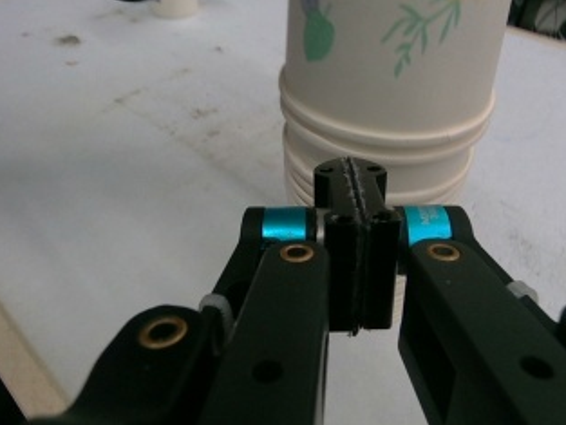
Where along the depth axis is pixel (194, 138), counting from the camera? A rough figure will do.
295 millimeters

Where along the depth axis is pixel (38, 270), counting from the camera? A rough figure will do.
220 millimeters

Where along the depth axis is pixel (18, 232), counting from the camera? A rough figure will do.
240 millimeters

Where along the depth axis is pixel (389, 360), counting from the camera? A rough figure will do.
176 millimeters

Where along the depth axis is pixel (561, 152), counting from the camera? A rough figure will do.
269 millimeters

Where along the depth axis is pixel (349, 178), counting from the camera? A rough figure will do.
103 millimeters

